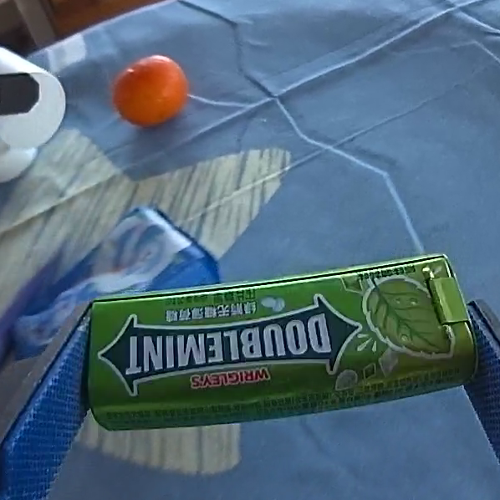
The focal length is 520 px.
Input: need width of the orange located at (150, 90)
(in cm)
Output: It's about 4.0 cm across.
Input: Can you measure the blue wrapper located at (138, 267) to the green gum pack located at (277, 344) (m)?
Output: roughly 0.090 m
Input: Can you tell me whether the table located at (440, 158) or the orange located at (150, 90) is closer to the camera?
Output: The table, I think.
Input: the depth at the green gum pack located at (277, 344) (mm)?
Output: 103 mm, roughly.
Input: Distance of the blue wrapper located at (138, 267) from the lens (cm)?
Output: It's about 17.9 cm away.
